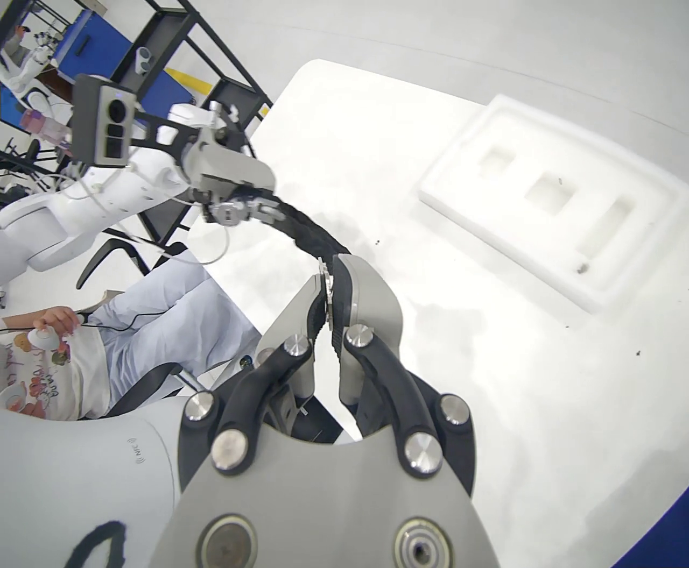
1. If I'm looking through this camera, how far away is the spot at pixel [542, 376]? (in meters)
0.339
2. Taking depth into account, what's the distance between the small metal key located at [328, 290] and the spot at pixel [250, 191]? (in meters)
0.129
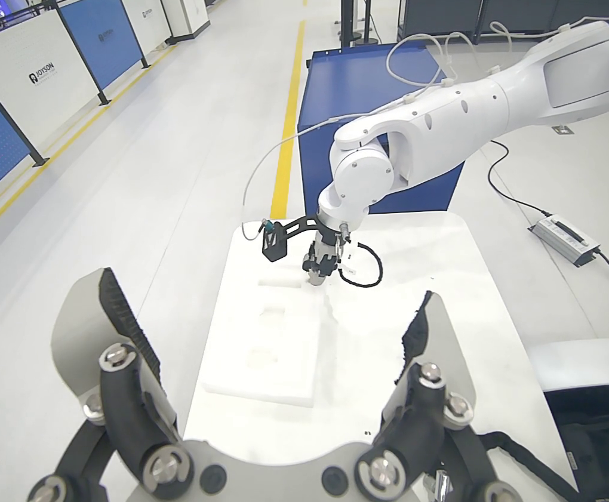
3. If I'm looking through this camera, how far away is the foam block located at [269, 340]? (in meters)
0.518
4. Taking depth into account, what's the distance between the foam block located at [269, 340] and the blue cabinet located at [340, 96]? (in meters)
0.685
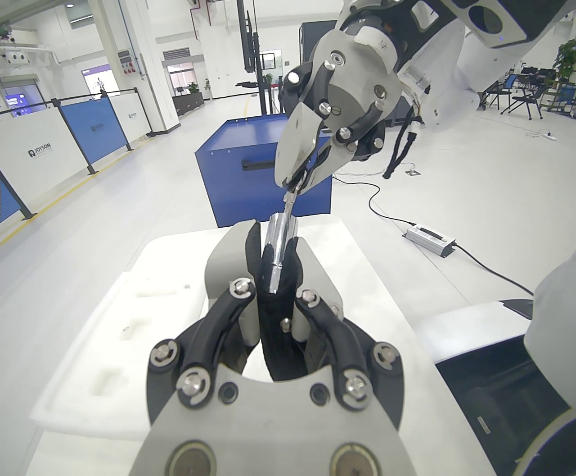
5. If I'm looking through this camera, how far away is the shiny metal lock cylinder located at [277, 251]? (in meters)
0.120
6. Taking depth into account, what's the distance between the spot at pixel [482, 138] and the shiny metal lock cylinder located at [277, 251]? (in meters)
4.541
